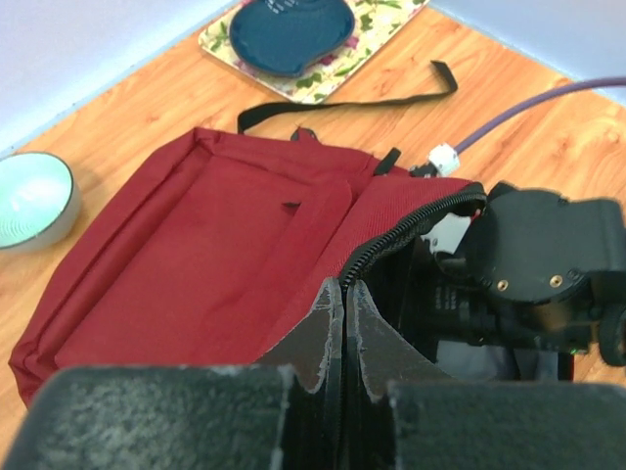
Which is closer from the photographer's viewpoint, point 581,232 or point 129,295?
point 581,232

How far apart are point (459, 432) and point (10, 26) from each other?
0.62 meters

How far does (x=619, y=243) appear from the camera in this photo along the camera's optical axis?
15.9cm

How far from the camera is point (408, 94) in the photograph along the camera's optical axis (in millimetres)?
531

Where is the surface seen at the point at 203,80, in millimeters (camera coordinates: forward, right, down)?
(575, -144, -204)

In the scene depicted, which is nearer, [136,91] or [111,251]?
[111,251]

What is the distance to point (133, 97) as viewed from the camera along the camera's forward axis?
0.57 metres

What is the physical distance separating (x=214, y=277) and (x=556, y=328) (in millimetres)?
287

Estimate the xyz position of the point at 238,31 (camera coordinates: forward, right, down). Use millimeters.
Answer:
(569, -98, -268)

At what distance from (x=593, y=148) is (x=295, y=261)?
1.224ft

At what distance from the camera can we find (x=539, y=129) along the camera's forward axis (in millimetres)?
487

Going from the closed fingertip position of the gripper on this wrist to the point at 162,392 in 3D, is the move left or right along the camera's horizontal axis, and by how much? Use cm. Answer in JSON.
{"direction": "left", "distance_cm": 2.3}

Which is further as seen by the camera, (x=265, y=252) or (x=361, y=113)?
(x=361, y=113)

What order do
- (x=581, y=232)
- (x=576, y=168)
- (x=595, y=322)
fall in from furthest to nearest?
(x=576, y=168)
(x=595, y=322)
(x=581, y=232)

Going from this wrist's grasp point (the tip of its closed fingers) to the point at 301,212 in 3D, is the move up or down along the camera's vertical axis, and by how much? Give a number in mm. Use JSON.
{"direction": "up", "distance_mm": 41}

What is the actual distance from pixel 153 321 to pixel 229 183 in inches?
5.92

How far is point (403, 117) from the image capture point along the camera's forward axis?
51.5 centimetres

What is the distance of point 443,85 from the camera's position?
53.2 centimetres

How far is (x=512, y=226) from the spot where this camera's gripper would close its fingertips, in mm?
87

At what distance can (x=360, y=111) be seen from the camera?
0.53 m

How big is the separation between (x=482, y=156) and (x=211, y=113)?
337 millimetres

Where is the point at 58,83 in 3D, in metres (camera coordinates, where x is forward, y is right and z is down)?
(0.554, -0.318, -0.189)

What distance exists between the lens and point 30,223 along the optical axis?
1.512 feet

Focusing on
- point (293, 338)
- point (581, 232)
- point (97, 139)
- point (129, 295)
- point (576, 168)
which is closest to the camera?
point (293, 338)

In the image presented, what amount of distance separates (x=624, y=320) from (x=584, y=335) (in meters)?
0.03

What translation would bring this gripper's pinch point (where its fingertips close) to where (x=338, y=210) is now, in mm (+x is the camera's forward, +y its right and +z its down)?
(263, 14, -43)

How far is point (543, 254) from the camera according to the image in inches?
6.69
